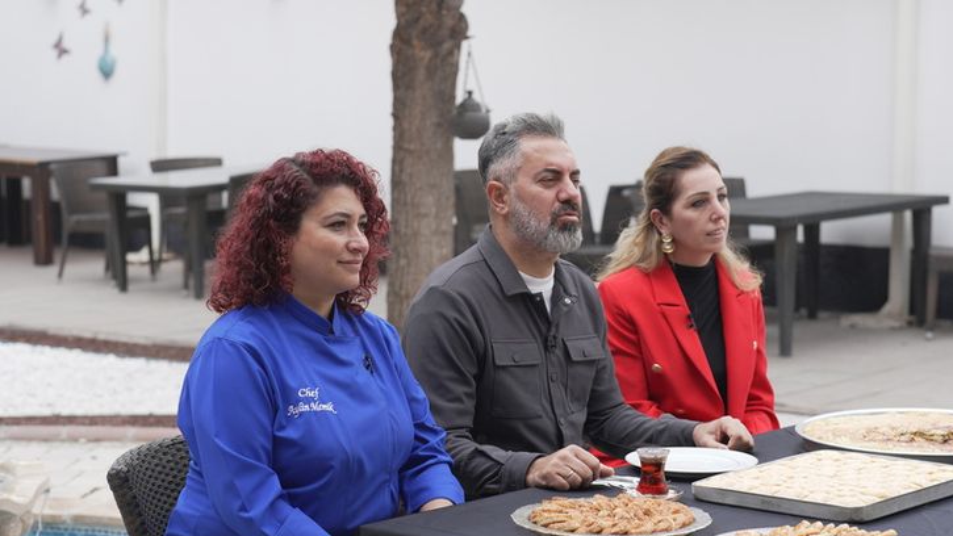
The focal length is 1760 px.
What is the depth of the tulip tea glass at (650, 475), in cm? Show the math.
Opposite edges: (652, 447), (652, 496)
Actual size ~ 9.2 cm
Size in pixels = 496 - 447 = 49 px
Distance = focal length * actual size / size in pixels = 1760 * 9.2 / 49 = 330.4 cm
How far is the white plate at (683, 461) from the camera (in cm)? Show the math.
Opposite edges: (625, 461), (758, 461)
Actual size ~ 27.6 cm
Size in pixels = 758 - 625 = 133 px
Distance = focal length * actual size / size in pixels = 1760 * 27.6 / 133 = 365.2 cm
